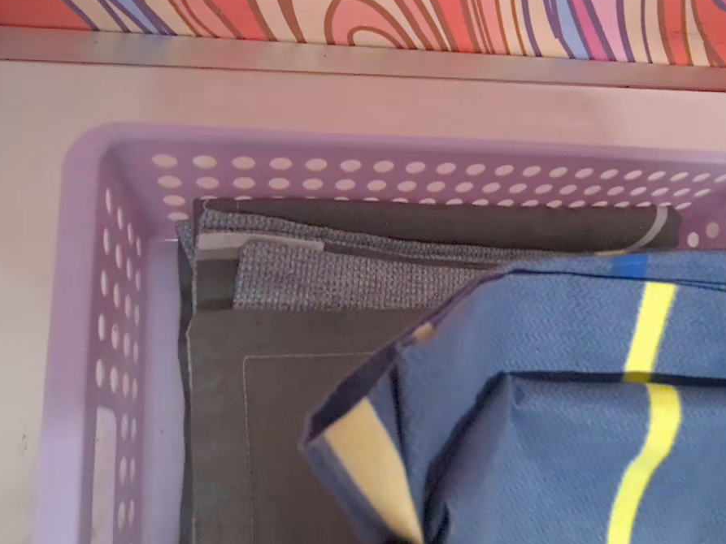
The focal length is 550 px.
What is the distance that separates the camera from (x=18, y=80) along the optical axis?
29.1 centimetres

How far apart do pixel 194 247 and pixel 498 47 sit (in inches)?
10.19

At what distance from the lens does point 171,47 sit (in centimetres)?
33.1

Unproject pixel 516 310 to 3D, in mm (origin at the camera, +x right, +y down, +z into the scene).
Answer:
(32, 7, 110)

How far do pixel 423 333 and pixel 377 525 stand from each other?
0.032 m

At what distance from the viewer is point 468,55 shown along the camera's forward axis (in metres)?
0.375

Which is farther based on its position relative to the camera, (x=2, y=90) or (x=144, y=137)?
(x=2, y=90)

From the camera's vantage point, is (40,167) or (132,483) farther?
(40,167)

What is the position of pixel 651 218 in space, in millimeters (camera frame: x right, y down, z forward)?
(161, -28, 290)

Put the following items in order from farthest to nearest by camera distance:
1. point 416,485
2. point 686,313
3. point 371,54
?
1. point 371,54
2. point 686,313
3. point 416,485

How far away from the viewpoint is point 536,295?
111 mm

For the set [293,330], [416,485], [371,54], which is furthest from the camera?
[371,54]

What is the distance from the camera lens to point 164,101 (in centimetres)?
30.8

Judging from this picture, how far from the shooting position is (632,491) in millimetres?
118

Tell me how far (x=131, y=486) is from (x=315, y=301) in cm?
9.9

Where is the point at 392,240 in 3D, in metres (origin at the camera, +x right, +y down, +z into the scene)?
(0.015, -0.014, 0.264)

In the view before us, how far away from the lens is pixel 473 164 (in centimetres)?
24.6

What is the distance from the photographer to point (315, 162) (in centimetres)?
23.1

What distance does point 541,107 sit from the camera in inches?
14.25

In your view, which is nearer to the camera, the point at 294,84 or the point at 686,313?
the point at 686,313

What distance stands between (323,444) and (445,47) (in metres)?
0.334

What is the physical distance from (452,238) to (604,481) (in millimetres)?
161
